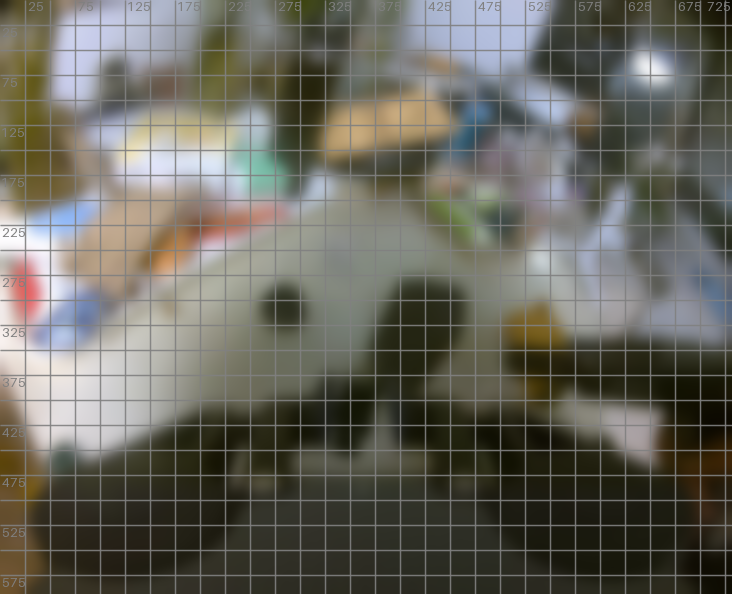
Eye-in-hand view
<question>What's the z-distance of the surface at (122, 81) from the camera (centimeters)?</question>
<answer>45.6 cm</answer>
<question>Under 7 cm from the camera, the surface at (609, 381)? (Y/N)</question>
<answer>N</answer>
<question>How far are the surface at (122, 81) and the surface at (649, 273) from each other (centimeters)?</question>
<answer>205.6 cm</answer>
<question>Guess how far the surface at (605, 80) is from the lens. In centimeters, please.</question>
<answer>82.3 cm</answer>
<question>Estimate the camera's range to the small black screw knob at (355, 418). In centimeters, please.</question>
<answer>13.8 cm</answer>
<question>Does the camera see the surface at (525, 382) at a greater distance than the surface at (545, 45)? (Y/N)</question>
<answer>N</answer>
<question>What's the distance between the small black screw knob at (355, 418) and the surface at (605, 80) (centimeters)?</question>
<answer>146.4 cm</answer>
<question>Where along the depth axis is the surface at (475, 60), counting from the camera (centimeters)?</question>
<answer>109.1 cm</answer>
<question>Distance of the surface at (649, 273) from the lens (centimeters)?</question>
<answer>120.4 cm</answer>
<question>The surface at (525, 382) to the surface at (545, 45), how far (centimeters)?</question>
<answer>141.1 cm</answer>
